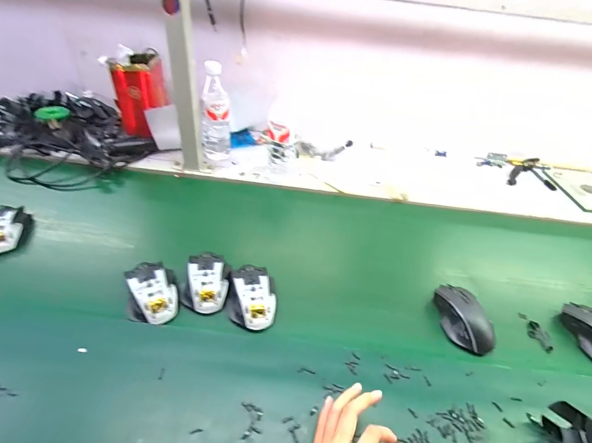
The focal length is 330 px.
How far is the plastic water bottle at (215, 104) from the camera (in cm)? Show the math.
Endpoints: (216, 60), (215, 161)
True size ≈ 24.0 cm
Size in the image = √((216 − 215)² + (161 − 60)²) = 101 px
Depth = focal length × true size / size in the image = 330 × 24.0 / 101 = 78.4 cm
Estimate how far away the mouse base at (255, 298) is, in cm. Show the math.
Endpoints: (252, 265), (252, 331)
True size ≈ 10.2 cm
Size in the image = 331 − 265 = 66 px
Depth = focal length × true size / size in the image = 330 × 10.2 / 66 = 51.0 cm
